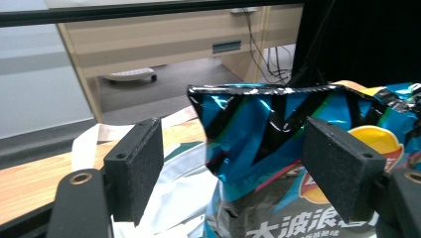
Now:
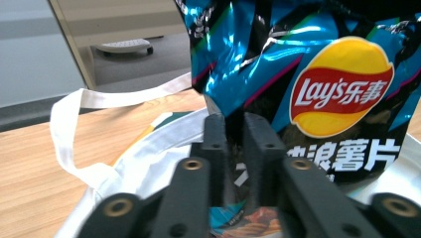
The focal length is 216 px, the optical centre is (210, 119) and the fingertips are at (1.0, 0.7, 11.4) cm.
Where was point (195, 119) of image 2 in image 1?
[201, 150]
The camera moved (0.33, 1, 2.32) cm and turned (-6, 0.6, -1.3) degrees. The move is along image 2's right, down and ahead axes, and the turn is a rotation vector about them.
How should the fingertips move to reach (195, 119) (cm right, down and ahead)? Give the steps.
Match in image 1: (201, 150)
Lens distortion: small
With the camera's turn undone = (201, 150) rotated by (6, -0.6, 1.3) degrees = (198, 127)
Shift in y = 127 - 119 = 8 px, too small to triangulate
Depth by eye ≈ 24.1 cm
Right of the camera = (x - centre x) × depth / focal length = (195 - 210) × 24.1 / 216 = -1.7 cm
Down from the camera = (y - centre y) × depth / focal length = (119 - 119) × 24.1 / 216 = 0.0 cm
From the fingertips = (right, down, depth) - fingertips = (-1.7, 0.0, 24.1) - (1.0, 0.7, 11.4) = (-2.7, -0.7, 12.7) cm
Between the fingers? no
